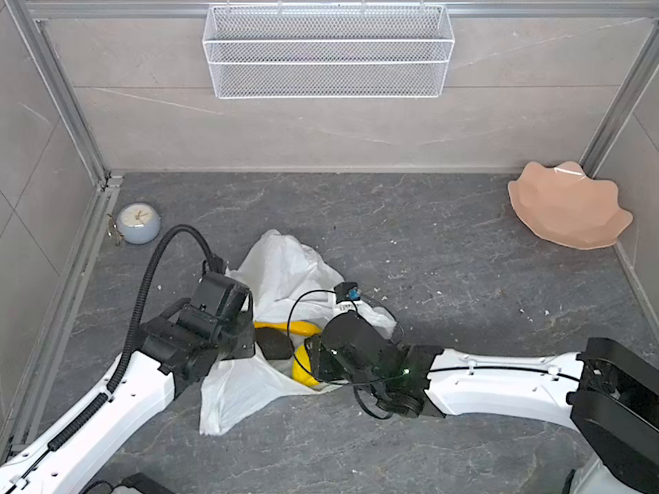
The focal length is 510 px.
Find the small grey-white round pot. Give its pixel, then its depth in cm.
(136, 222), 108.1 cm
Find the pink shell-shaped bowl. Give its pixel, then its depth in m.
(571, 208), 1.141 m
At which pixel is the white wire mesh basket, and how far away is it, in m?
(413, 57), 0.896 m
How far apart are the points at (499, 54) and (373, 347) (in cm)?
69.0
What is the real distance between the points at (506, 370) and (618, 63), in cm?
80.4
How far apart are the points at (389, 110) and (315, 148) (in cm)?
19.5
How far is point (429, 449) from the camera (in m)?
0.833
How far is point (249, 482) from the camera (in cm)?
80.2
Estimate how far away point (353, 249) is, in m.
1.090
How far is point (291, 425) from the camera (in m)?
0.858
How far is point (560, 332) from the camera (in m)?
0.967
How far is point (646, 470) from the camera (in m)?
0.451
